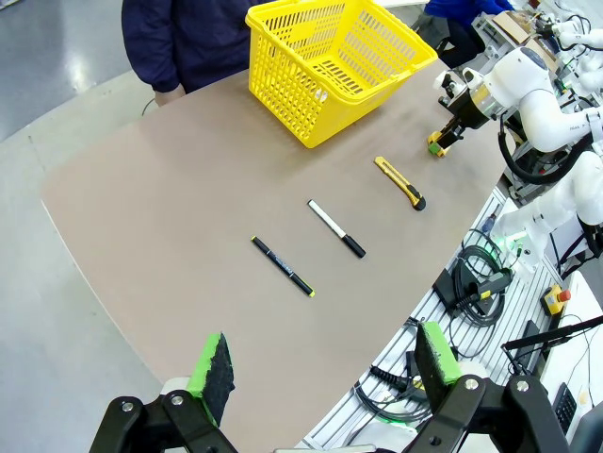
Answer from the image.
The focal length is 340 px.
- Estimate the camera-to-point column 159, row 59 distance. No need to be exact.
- approximately 0.68 m
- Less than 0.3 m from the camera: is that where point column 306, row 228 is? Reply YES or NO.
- NO
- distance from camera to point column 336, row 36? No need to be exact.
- approximately 0.73 m
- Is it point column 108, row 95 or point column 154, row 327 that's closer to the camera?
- point column 154, row 327
